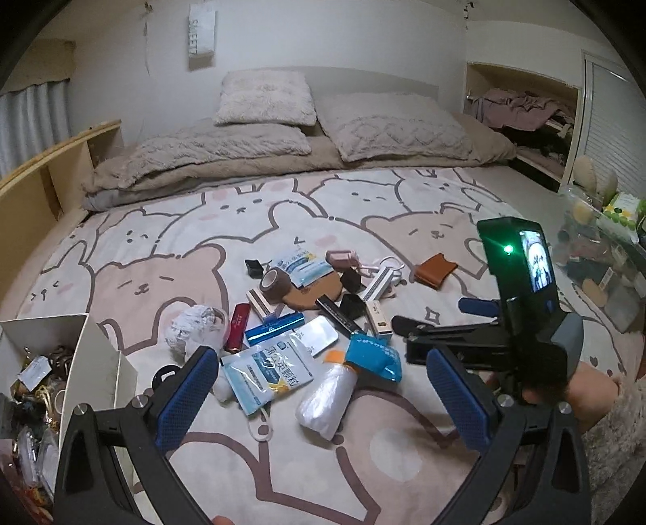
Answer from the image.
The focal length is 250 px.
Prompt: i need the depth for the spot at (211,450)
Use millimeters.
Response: About 192 mm.

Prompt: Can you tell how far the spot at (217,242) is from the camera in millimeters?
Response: About 479 mm.

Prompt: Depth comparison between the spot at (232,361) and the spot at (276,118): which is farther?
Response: The spot at (276,118) is further.

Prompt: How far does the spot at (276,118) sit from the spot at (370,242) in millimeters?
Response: Close to 658 mm.

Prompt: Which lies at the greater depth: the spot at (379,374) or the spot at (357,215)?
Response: the spot at (357,215)

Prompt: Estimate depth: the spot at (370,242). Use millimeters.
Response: About 472 mm.

